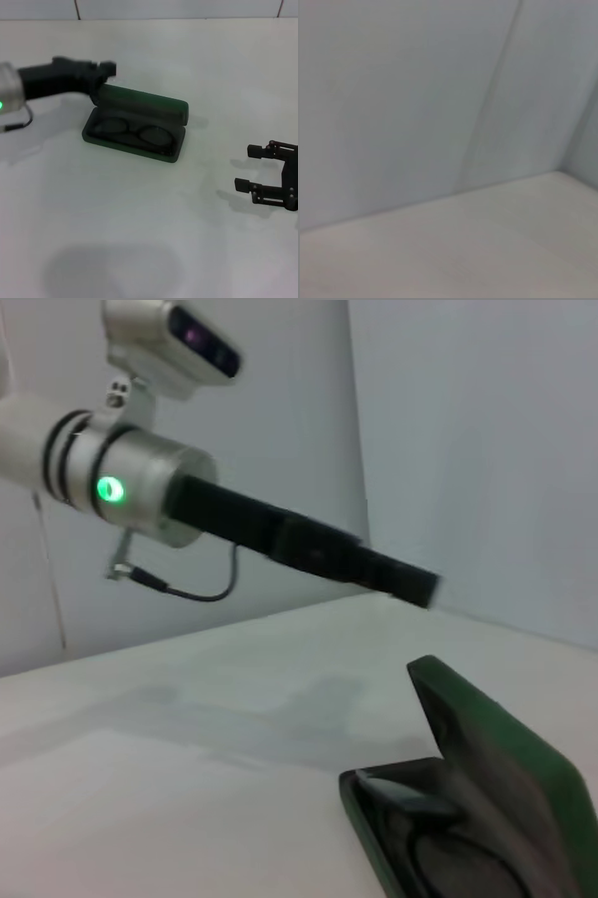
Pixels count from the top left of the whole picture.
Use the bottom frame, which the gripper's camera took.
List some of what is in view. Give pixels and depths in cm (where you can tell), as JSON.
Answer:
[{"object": "glasses", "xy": [426, 821]}, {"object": "case", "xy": [542, 800], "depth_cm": 30.8}]

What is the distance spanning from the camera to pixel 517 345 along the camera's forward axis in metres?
0.661

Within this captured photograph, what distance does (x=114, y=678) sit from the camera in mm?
742

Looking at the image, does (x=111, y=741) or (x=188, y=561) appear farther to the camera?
(x=188, y=561)

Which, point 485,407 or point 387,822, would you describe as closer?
point 387,822

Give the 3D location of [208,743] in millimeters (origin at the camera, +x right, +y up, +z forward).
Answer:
(-69, -110, 574)

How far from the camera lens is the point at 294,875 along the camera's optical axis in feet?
1.316

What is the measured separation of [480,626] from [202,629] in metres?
0.321

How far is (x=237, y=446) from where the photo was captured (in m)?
0.869

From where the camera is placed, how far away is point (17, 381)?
74.6 cm

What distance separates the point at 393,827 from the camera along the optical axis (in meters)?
0.408

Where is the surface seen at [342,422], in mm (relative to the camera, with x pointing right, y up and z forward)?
(53, 216, 929)

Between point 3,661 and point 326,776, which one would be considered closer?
point 326,776

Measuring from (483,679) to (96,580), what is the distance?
0.424 m

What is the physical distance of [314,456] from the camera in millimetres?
922

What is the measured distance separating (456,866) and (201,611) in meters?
0.565

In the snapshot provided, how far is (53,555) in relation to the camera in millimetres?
792

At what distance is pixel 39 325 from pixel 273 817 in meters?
0.546
